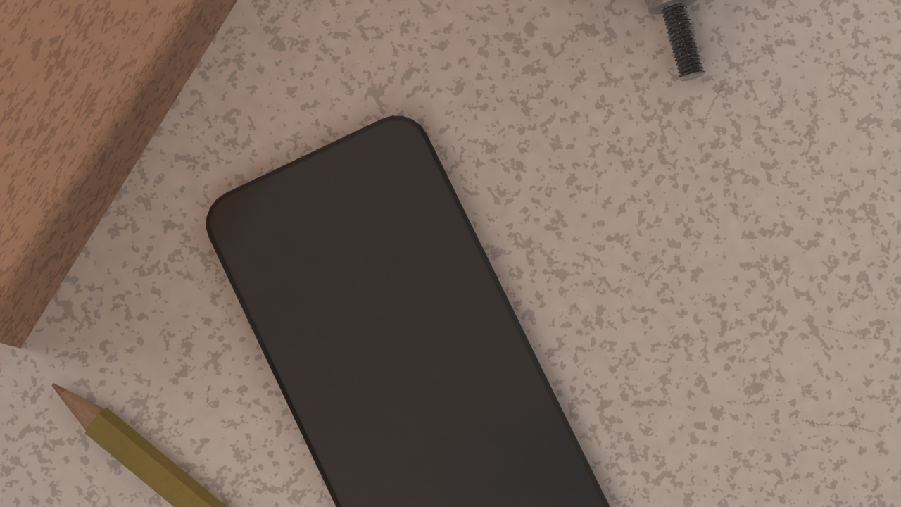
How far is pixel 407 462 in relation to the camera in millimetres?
502

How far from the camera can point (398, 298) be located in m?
0.51

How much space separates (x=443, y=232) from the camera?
510 millimetres

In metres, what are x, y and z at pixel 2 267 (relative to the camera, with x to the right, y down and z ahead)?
(-0.119, 0.004, 0.452)

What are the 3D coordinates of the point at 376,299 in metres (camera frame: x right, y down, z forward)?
(-0.022, 0.014, 0.507)

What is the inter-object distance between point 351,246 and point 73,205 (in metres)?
0.08

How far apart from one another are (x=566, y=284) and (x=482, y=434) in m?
0.05

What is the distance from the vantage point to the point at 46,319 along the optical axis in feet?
1.69

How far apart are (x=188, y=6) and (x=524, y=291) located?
13.0 centimetres

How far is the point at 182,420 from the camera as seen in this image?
511 millimetres

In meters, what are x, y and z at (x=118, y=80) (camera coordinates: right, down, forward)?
(-0.089, -0.046, 0.458)

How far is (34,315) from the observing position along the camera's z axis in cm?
50.7

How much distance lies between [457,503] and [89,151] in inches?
5.77

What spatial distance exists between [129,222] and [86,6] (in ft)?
0.41

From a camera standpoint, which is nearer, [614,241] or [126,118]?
[126,118]

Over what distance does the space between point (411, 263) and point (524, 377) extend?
4.8 cm

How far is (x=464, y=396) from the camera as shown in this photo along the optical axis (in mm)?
504

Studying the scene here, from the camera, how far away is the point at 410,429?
50.3cm

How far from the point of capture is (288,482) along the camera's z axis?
0.51m
